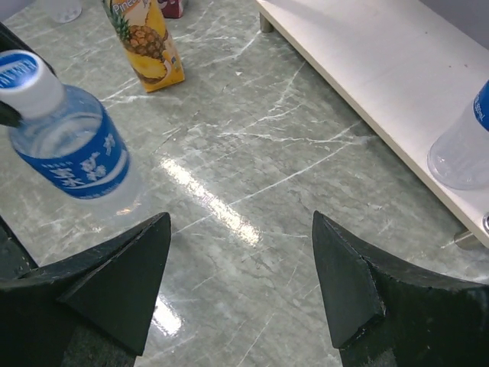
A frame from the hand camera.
Which side border of the image, right or left, has less space between it and the metal leg located at (464, 238)?
Answer:
Right
Sliding the metal leg located at (464, 238) straight sideways out of the frame, which way is the shorter trip, left or right?
Answer:
Right
Scanning this image left to right, as in English, would you reach the pineapple carton located at (136, 19) before or after the centre?
Answer:
Before
